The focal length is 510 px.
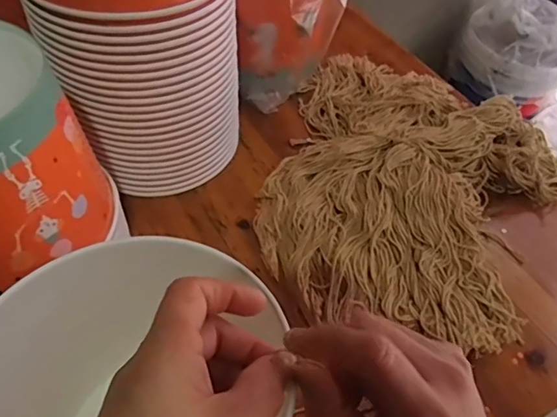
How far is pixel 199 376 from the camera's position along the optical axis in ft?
0.66

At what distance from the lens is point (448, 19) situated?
1398 millimetres

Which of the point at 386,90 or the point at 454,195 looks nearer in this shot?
the point at 454,195

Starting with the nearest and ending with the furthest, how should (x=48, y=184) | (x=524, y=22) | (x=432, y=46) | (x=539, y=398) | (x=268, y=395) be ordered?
(x=268, y=395), (x=48, y=184), (x=539, y=398), (x=524, y=22), (x=432, y=46)

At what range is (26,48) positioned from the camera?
33.0cm

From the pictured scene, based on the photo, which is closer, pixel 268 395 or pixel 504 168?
pixel 268 395

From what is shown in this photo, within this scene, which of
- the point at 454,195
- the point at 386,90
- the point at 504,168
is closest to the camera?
the point at 454,195

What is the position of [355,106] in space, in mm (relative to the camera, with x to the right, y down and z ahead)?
(88, -116, 576)

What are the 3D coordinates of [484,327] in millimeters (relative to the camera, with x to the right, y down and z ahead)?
(161, 93, 388)

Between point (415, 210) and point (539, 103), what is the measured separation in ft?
3.62

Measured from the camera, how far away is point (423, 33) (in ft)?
4.69

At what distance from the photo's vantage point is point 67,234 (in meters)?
0.35

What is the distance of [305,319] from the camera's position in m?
0.42

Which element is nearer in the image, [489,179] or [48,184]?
[48,184]

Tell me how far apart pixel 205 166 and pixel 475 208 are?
256 millimetres

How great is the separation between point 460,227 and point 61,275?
0.32 m

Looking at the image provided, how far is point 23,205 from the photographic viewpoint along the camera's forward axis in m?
0.31

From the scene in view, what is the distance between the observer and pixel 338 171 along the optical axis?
0.48 meters

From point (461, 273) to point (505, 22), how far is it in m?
1.06

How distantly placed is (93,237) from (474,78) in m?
1.24

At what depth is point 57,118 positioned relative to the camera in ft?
1.07

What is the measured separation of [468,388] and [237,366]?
0.358 ft

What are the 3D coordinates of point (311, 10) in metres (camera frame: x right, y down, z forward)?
(0.035, -0.207, 0.529)
